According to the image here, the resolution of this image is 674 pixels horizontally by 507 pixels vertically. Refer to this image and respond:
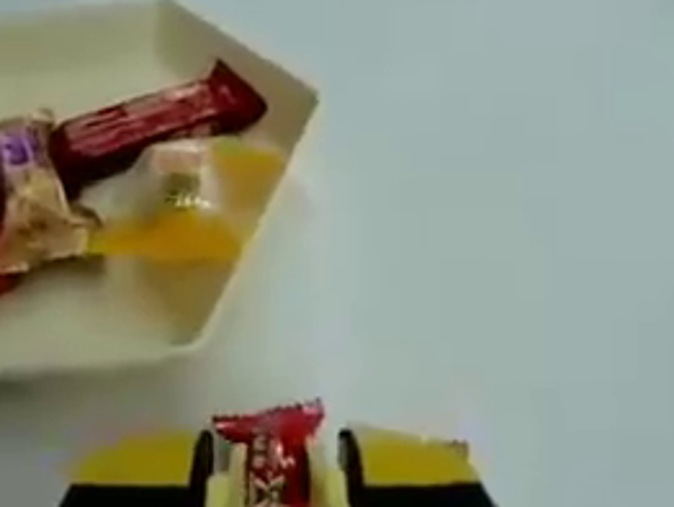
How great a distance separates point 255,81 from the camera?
219 millimetres

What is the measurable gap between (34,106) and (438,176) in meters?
0.19

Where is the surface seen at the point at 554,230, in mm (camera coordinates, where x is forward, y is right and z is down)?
(218, 93, -8)

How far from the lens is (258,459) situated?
0.12 meters

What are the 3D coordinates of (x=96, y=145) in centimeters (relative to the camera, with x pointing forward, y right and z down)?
(19.0, -9.2, -4.0)

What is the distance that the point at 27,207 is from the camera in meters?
0.16

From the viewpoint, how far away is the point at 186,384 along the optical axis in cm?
15.8

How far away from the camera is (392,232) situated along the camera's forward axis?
20.7 centimetres

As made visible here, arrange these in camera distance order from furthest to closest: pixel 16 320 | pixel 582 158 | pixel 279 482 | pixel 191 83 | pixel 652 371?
pixel 582 158 → pixel 191 83 → pixel 652 371 → pixel 16 320 → pixel 279 482

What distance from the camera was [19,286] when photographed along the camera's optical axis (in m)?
0.16

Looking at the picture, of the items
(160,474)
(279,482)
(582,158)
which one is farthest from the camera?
(582,158)

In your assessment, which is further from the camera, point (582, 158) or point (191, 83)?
point (582, 158)

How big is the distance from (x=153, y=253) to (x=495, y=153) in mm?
165

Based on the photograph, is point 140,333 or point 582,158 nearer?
point 140,333

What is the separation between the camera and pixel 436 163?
0.772 feet

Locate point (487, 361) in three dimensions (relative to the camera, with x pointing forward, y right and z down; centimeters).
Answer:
(17.5, 5.1, 3.7)

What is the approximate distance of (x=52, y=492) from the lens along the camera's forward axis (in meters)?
0.13

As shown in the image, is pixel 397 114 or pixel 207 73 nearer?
pixel 207 73

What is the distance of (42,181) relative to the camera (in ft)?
0.54

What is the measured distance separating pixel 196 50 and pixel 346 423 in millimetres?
179

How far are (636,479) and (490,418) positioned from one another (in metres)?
0.06

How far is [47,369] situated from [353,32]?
25.4 centimetres

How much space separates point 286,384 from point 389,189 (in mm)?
96
